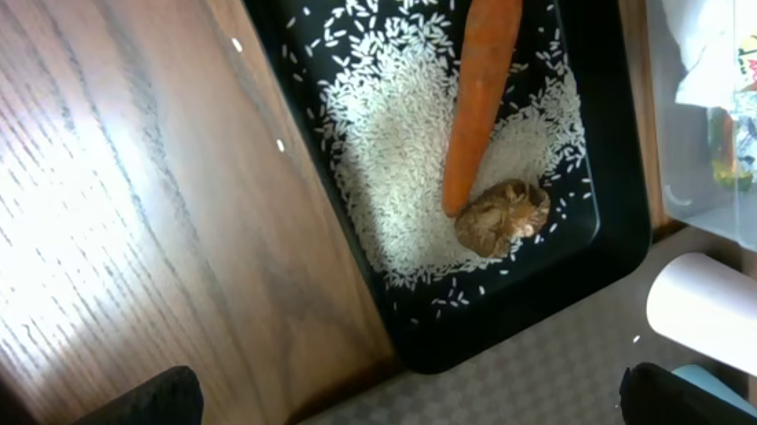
[INFO] left/right shift for the carrot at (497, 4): 4.4 centimeters right
[INFO] left/right shift for the shallow black tray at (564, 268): 11.0 centimeters right
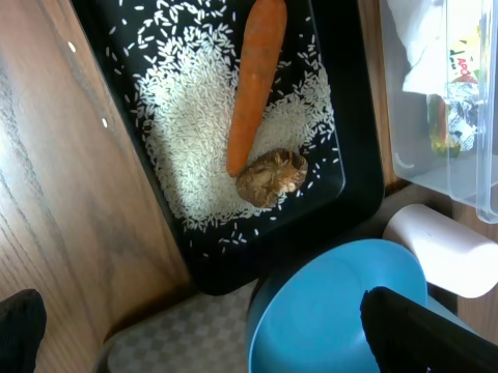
[INFO] left/right shift for the shallow black tray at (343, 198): 13.6 centimeters right
[INFO] left/right shift for the carrot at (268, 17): 4.4 centimeters right
